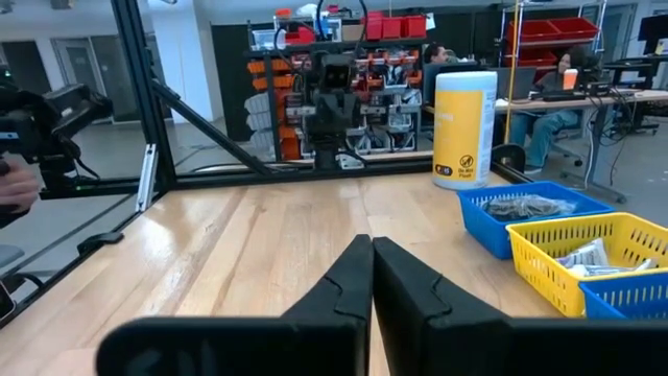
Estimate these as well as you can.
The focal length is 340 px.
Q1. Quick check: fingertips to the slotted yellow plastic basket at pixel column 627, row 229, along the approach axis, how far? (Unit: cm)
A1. 26.0 cm

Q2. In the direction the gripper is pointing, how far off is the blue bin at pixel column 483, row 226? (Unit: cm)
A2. 29.8 cm

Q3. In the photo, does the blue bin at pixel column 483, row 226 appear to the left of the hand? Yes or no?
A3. no

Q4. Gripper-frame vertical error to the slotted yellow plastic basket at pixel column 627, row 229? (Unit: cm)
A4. down: 12.5 cm

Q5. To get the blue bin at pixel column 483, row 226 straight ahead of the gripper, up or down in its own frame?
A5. down

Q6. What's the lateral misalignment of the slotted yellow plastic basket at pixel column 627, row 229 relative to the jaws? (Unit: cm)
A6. right: 32.7 cm

